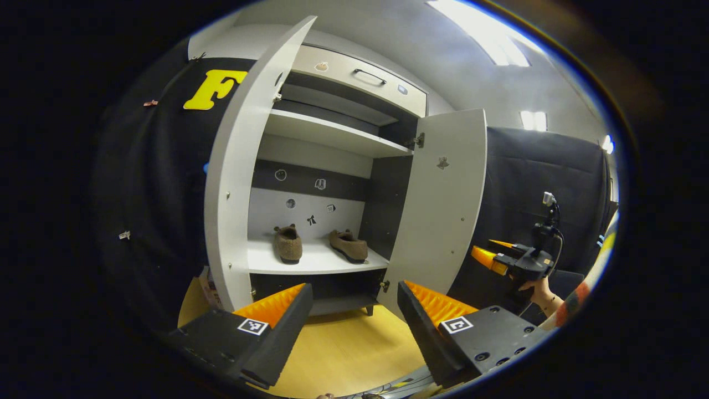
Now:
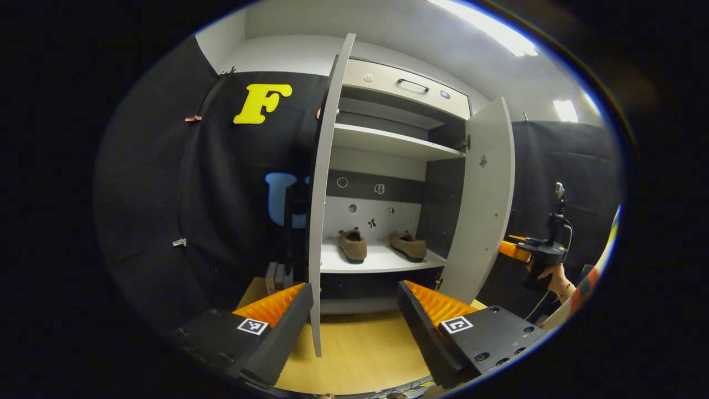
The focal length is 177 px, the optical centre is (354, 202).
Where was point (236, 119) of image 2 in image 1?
[186, 105]
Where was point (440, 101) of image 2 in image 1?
[396, 95]
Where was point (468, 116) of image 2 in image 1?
[424, 114]
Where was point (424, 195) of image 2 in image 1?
[368, 193]
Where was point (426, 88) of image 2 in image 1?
[383, 81]
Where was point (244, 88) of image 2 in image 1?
[204, 73]
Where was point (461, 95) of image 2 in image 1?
[419, 91]
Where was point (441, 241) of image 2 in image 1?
[384, 242]
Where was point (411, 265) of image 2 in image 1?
[351, 266]
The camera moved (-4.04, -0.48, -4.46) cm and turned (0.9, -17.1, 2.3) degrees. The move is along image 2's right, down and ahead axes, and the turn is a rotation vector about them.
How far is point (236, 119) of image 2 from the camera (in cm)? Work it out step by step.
Same point in image 1: (186, 105)
Lens distortion: too large to triangulate
Depth ≈ 66.2 cm
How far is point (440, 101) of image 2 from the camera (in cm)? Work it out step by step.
Same point in image 1: (396, 95)
Lens distortion: too large to triangulate
Depth ≈ 47.4 cm
